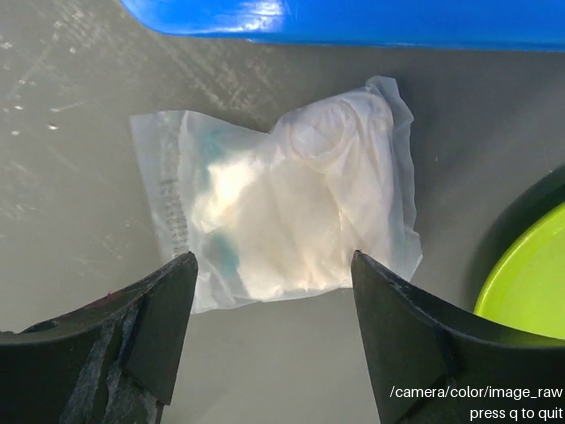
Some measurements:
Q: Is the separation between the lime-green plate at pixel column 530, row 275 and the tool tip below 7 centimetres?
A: no
